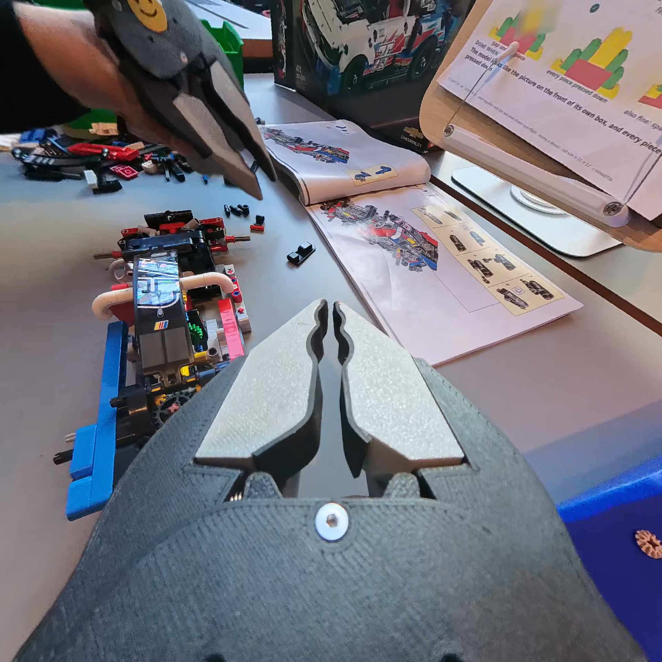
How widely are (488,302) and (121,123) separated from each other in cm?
45.2

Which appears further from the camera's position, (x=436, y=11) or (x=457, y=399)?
(x=436, y=11)

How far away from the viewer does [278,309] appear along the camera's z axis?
0.245 metres

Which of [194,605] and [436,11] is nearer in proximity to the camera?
[194,605]

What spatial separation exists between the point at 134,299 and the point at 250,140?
212 millimetres

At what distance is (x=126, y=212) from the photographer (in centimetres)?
31.2

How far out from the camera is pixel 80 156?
36.0 cm

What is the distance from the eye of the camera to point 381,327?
0.239 meters

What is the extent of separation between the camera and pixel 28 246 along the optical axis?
268mm

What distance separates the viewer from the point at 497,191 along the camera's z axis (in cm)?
40.4

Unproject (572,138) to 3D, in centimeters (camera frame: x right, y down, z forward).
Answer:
(23.4, -18.6, 26.8)

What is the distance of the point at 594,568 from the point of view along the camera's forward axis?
0.149 m

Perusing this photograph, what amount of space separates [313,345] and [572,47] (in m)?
0.400

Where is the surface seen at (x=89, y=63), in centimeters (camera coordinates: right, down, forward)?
(-18.1, -20.0, 20.8)

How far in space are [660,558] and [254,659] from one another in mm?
239

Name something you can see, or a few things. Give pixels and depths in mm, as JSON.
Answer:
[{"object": "part-built lego car", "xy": [168, 311], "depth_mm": 150}, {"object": "blue tray", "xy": [609, 501], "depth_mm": 93}, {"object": "paper stand", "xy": [537, 161], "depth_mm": 293}]

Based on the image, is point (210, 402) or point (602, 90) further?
point (602, 90)

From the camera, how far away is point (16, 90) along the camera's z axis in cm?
21.3
